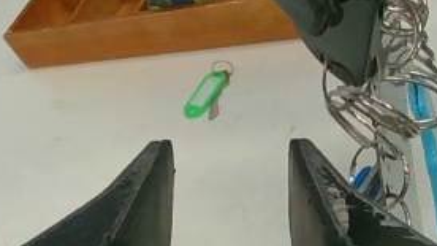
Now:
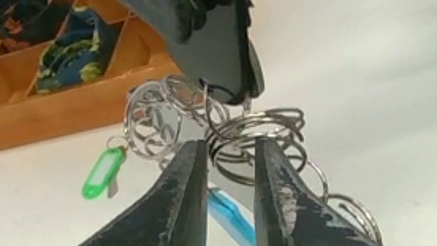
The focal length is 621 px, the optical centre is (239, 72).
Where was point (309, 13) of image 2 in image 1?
out of view
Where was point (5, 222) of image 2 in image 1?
[109, 130]
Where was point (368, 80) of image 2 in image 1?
out of view
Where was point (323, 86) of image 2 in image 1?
out of view
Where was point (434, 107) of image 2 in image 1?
out of view
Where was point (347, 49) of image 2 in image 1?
out of view
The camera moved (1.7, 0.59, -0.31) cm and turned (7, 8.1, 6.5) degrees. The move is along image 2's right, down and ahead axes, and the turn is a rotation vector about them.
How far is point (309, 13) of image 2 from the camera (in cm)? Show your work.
In image 1: out of view, so can't triangulate
Depth by eye: about 55.8 cm
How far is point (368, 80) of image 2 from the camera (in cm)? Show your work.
In image 1: out of view, so can't triangulate
Depth by eye: about 46.2 cm
